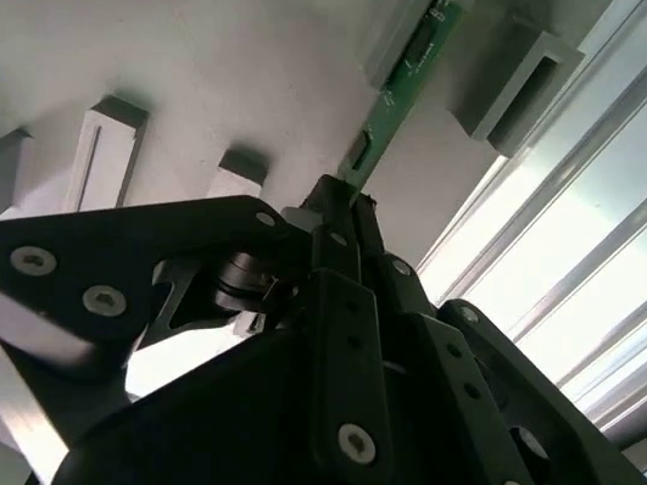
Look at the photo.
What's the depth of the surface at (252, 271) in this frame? It's 112 mm away.
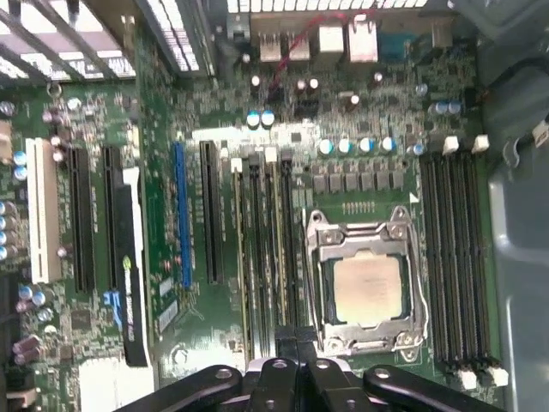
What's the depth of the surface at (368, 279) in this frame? It's 216 mm away.
